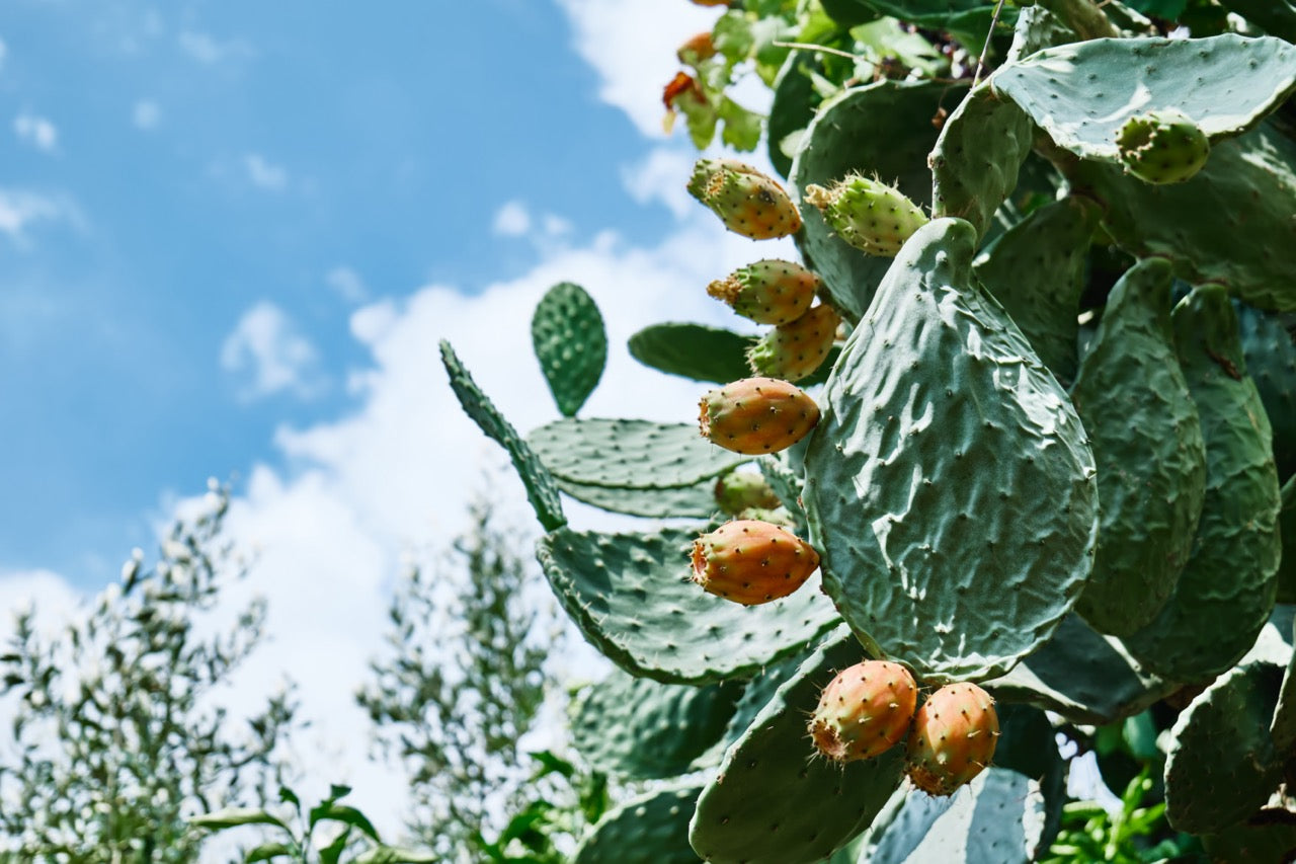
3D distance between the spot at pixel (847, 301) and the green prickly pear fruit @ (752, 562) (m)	0.30
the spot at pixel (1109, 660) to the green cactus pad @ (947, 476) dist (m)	0.33
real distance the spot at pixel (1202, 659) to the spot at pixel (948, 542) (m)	0.30
